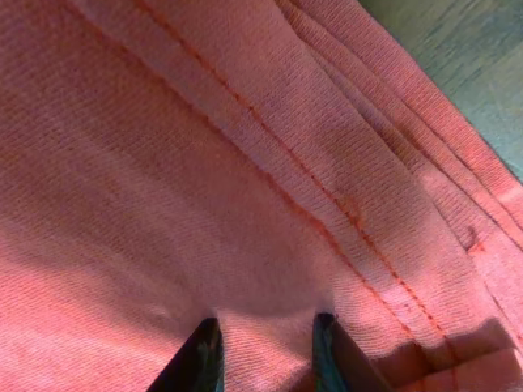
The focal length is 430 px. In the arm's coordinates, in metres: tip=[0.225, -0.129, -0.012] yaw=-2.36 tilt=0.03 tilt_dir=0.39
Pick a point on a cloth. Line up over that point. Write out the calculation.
Cloth: pixel (268, 353)
Spot straight below the gripper: (264, 351)
Gap right in the picture ≈ 0.000 m
Gap up in the picture ≈ 0.000 m
Picture right, in the arm's axes = (cos(yaw), sin(yaw)) = (cos(-2.36), sin(-2.36)) = (-0.710, -0.704)
Picture up, in the arm's axes = (-sin(yaw), cos(yaw)) = (0.704, -0.710)
Move = gap right · picture right + gap up · picture up = 0.000 · (-0.710, -0.704) + 0.000 · (0.704, -0.710) = (0.000, 0.000) m
Target = tip + move = (0.225, -0.129) + (0.000, 0.000) = (0.225, -0.129) m
Distance to move = √(0.000² + 0.000²) = 0.000 m
Lined up before moving (within 0.02 m)? 0.000 < 0.02, so yes
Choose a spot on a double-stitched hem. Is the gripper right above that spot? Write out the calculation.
Double-stitched hem: pixel (375, 245)
Spot straight below the gripper: (264, 351)
Gap right in the picture ≈ 0.020 m
Gap up in the picture ≈ 0.030 m
Picture right, in the arm's axes = (cos(yaw), sin(yaw)) = (cos(-2.36), sin(-2.36)) = (-0.710, -0.704)
Picture up, in the arm's axes = (-sin(yaw), cos(yaw)) = (0.704, -0.710)
Move = gap right · picture right + gap up · picture up = 0.020 · (-0.710, -0.704) + 0.030 · (0.704, -0.710) = (0.007, -0.035) m
Target = tip + move = (0.225, -0.129) + (0.007, -0.035) = (0.232, -0.164) m
Distance to move = √(0.007² + (-0.035)²) = 0.036 m
Lined up (within 0.02 m)? 0.036 ≥ 0.02, so no
